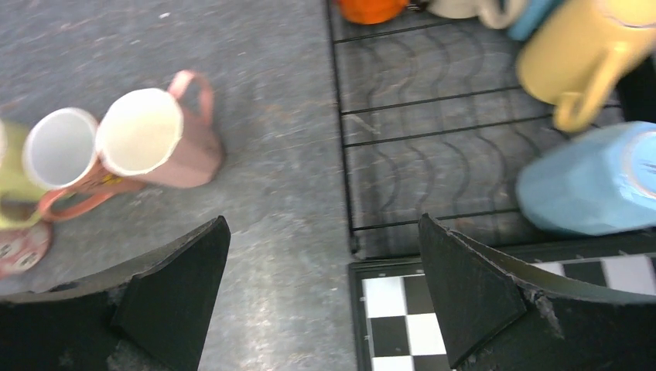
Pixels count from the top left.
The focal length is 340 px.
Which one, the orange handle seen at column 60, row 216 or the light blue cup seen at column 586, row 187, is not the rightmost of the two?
the orange handle
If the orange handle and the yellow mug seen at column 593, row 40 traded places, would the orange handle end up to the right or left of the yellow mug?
right
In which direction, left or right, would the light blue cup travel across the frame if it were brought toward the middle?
left
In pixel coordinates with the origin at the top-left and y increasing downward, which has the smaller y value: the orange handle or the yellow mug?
the yellow mug
